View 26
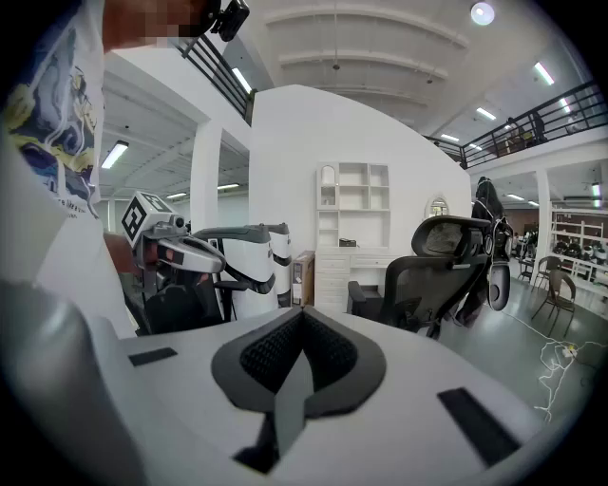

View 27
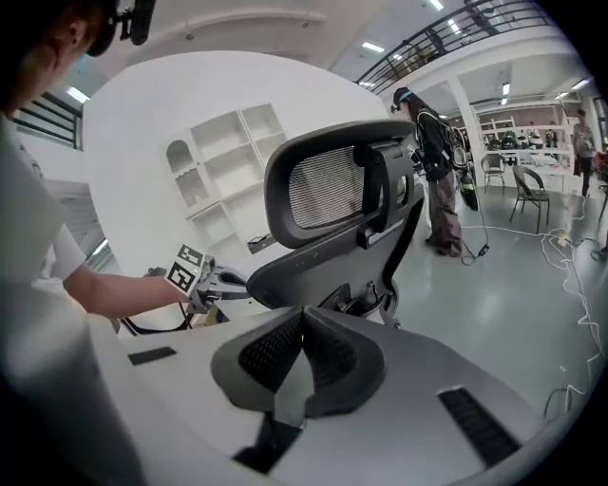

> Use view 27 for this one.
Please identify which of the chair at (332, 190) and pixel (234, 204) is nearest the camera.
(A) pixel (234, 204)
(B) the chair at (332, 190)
(B) the chair at (332, 190)
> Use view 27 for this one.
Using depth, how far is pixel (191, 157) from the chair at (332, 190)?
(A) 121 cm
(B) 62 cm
(A) 121 cm
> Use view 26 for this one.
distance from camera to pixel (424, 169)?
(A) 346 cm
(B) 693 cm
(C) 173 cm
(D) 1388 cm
(C) 173 cm
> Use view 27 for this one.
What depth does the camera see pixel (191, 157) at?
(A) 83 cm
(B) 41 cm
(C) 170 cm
(A) 83 cm
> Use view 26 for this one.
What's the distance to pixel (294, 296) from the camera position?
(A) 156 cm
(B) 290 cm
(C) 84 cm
(A) 156 cm
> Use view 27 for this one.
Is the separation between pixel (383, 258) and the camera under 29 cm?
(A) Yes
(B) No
(B) No
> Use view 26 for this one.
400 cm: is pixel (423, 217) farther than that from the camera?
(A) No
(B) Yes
(A) No
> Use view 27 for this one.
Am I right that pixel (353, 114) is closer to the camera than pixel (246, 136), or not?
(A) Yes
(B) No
(B) No
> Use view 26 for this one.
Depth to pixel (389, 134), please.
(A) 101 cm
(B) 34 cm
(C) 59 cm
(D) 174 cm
(D) 174 cm
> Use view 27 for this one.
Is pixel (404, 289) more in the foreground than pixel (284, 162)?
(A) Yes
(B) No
(B) No
